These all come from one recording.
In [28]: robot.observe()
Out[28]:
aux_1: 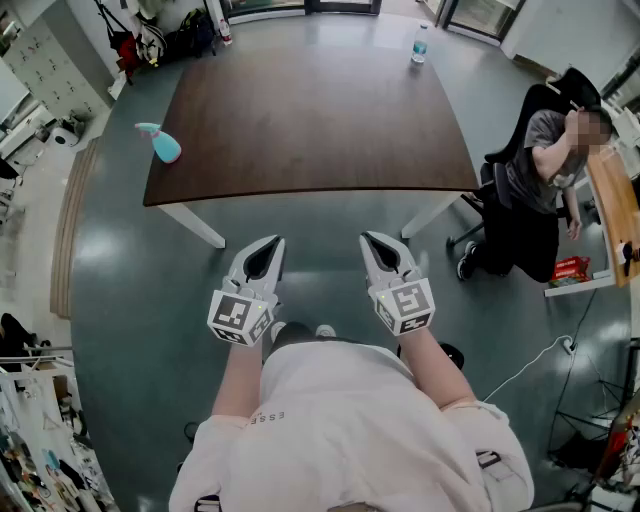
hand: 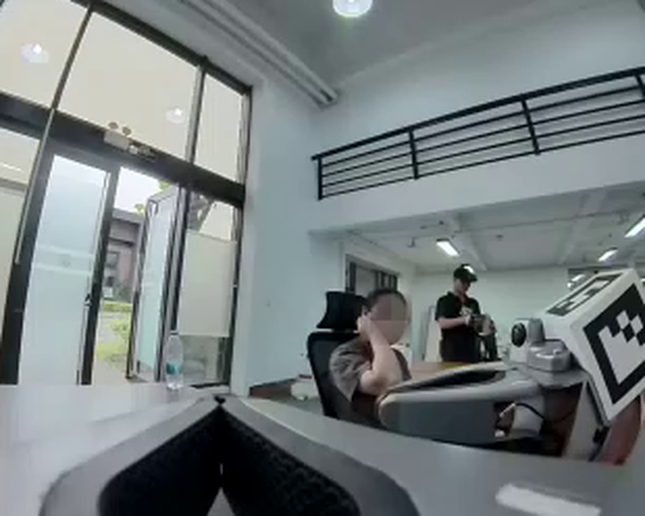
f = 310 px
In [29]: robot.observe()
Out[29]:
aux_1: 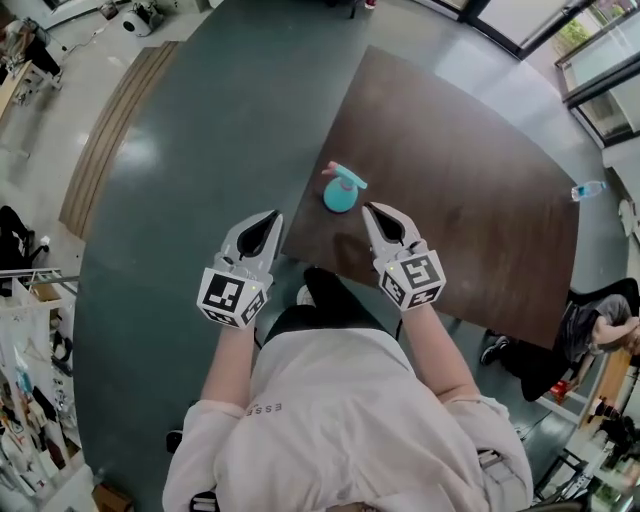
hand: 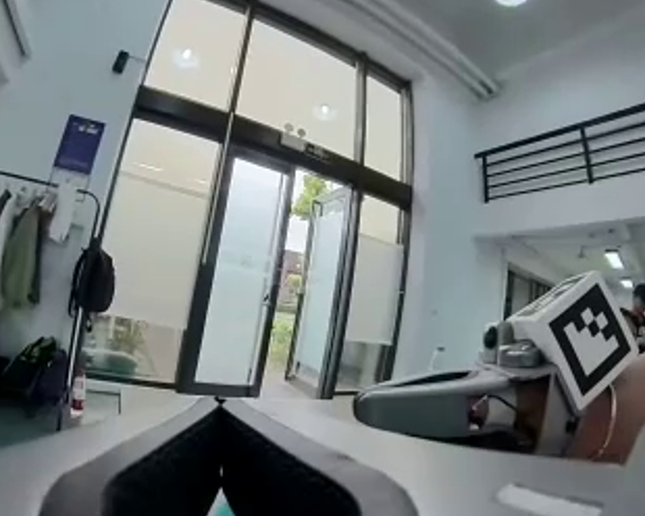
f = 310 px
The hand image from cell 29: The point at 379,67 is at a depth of 413 cm.
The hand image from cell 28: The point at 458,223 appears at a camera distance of 471 cm.
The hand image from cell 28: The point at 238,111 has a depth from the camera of 419 cm.
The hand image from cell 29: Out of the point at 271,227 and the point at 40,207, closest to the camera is the point at 40,207.
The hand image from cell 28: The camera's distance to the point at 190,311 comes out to 323 cm.
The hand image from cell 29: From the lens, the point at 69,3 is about 158 cm away.
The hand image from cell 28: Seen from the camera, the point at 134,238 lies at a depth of 309 cm.
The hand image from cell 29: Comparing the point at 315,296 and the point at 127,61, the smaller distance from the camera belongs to the point at 127,61.
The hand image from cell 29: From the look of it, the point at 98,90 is 179 cm from the camera.
